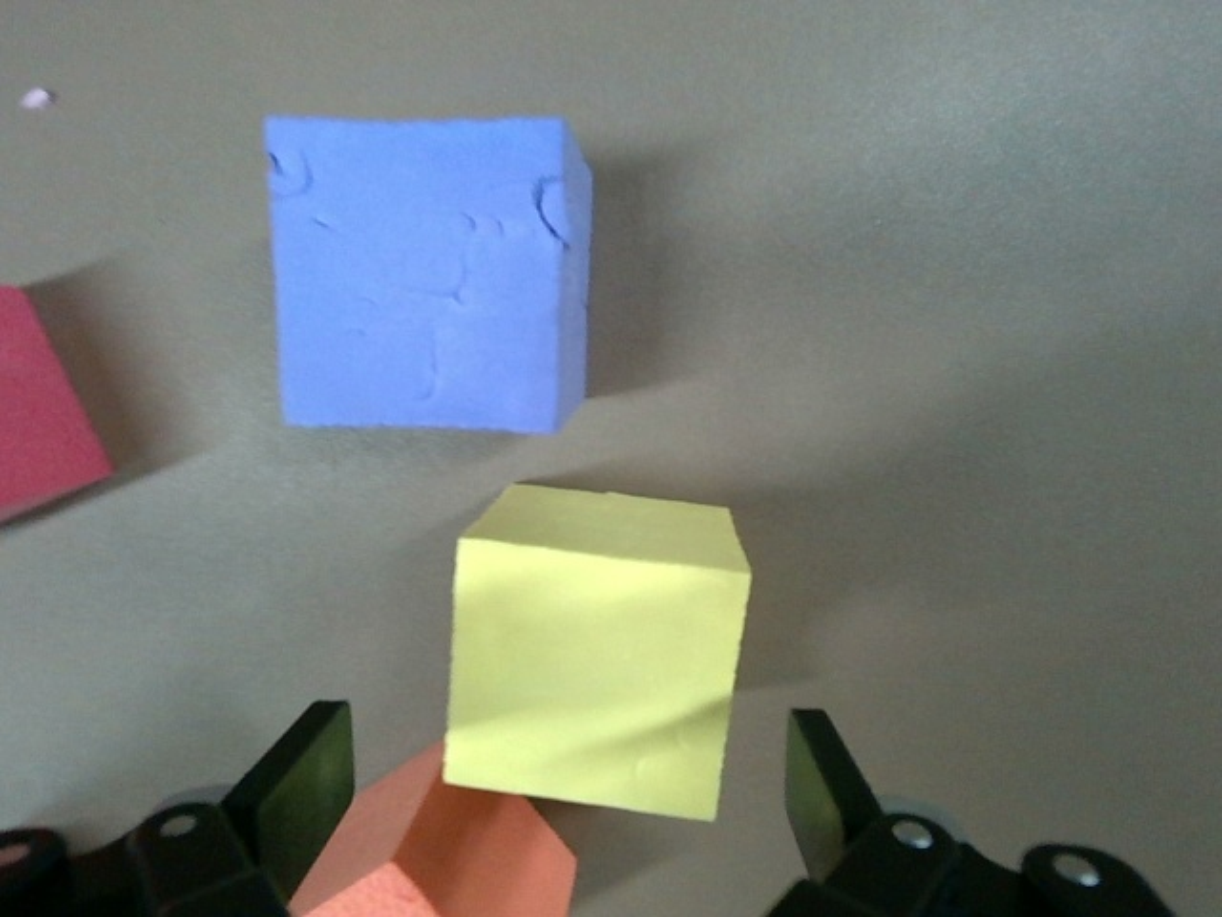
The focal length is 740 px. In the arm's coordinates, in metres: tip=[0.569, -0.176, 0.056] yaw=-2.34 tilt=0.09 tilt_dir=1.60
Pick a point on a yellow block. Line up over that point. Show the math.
Yellow block: at (600, 602)
Where the gripper would land: (571, 740)
Error right in the image ≈ 0.008 m
Error up in the image ≈ 0.032 m
Image right, in the arm's axes = (cos(yaw), sin(yaw)) = (cos(-2.34), sin(-2.34)) = (-0.696, -0.718)
Image up, in the arm's axes = (-sin(yaw), cos(yaw)) = (0.718, -0.696)
Move = error right × image right + error up × image up = 0.008 × (-0.696, -0.718) + 0.032 × (0.718, -0.696) = (0.017, -0.028) m
Goal = tip + move = (0.569, -0.176) + (0.017, -0.028) = (0.586, -0.204) m
Length of the move = √(0.017² + (-0.028)²) = 0.033 m
Lined up before the move (within 0.02 m)? 0.033 ≥ 0.02, so no
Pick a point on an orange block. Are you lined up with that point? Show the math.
Orange block: at (422, 845)
Where the gripper would land: (571, 740)
Error right in the image ≈ -0.040 m
Error up in the image ≈ -0.036 m
Image right, in the arm's axes = (cos(yaw), sin(yaw)) = (cos(-2.34), sin(-2.34)) = (-0.696, -0.718)
Image up, in the arm's axes = (-sin(yaw), cos(yaw)) = (0.718, -0.696)
Move = error right × image right + error up × image up = -0.040 × (-0.696, -0.718) + (-0.036) × (0.718, -0.696) = (0.002, 0.054) m
Goal = tip + move = (0.569, -0.176) + (0.002, 0.054) = (0.571, -0.122) m
Length of the move = √(0.002² + 0.054²) = 0.054 m
Lined up (within 0.02 m)? 0.054 ≥ 0.02, so no
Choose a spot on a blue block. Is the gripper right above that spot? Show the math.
Blue block: at (430, 239)
Where the gripper would land: (571, 740)
Error right in the image ≈ -0.025 m
Error up in the image ≈ 0.109 m
Image right, in the arm's axes = (cos(yaw), sin(yaw)) = (cos(-2.34), sin(-2.34)) = (-0.696, -0.718)
Image up, in the arm's axes = (-sin(yaw), cos(yaw)) = (0.718, -0.696)
Move = error right × image right + error up × image up = -0.025 × (-0.696, -0.718) + 0.109 × (0.718, -0.696) = (0.096, -0.058) m
Goal = tip + move = (0.569, -0.176) + (0.096, -0.058) = (0.665, -0.234) m
Length of the move = √(0.096² + (-0.058)²) = 0.112 m
Lined up (within 0.02 m)? 0.112 ≥ 0.02, so no
